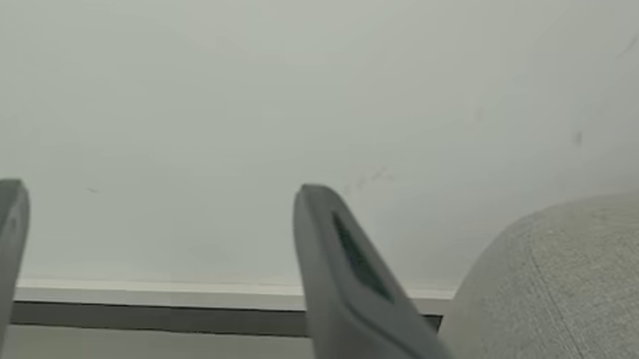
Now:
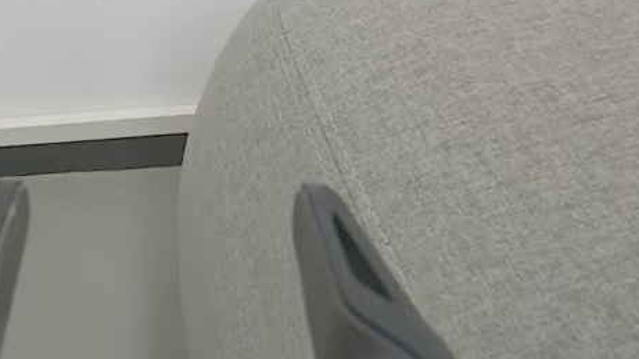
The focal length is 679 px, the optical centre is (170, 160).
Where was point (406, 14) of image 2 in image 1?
[636, 267]
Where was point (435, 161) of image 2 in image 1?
out of view
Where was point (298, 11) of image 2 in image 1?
[548, 252]
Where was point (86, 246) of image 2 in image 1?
out of view
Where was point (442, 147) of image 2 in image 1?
out of view
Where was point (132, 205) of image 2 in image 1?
out of view
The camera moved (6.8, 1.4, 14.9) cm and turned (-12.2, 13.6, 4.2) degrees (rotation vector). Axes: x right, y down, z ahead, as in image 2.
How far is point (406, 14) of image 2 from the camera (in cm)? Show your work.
Same point in image 1: (636, 267)
Lens distortion: too large to triangulate
Estimated depth ≈ 24.8 cm
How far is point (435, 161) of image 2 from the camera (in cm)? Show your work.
Same point in image 1: out of view, so can't triangulate
Estimated depth ≈ 19.6 cm
